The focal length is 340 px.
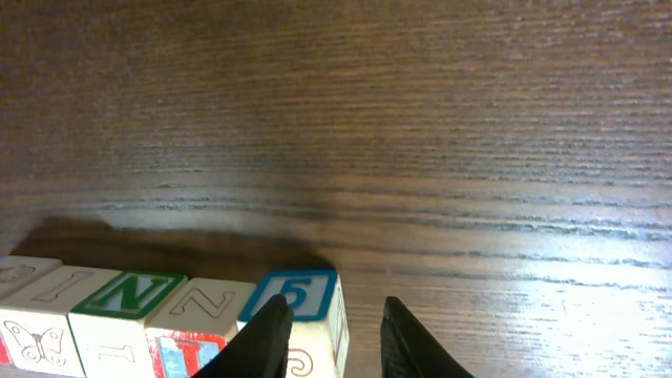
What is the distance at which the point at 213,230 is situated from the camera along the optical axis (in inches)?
5.24

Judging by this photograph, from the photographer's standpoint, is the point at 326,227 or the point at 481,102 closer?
the point at 481,102

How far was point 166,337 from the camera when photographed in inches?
4.45

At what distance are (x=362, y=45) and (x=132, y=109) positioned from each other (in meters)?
0.085

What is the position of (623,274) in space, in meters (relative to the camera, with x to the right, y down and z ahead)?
(0.098, 0.029, 0.114)

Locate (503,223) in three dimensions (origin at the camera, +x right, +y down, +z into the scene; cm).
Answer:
(5.8, 1.2, 11.5)

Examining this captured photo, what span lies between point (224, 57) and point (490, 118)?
0.288 feet

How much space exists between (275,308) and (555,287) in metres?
0.099

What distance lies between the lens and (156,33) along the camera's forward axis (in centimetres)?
11.3

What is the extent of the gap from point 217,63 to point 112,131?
0.051 metres

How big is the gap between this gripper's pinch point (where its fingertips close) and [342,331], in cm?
3.9

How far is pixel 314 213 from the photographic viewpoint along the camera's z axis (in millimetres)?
124

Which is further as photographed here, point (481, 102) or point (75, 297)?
point (75, 297)

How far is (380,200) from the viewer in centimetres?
11.9

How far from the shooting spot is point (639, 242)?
11.0 centimetres

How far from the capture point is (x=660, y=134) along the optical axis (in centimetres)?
9.9

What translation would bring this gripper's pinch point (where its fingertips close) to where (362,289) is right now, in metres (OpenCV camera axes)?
(0.012, 0.004, 0.036)

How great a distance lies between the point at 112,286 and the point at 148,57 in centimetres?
8.7

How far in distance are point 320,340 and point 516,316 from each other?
2.90 inches

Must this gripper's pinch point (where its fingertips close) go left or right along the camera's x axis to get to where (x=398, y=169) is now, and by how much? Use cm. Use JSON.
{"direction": "right", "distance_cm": 2.2}

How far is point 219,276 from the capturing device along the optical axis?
0.457 ft

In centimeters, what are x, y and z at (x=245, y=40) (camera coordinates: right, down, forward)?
(-2.8, -4.8, 11.0)

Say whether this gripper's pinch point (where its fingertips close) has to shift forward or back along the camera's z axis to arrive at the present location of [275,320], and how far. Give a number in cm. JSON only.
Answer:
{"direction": "back", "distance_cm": 1.7}

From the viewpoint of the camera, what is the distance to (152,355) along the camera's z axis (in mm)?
116
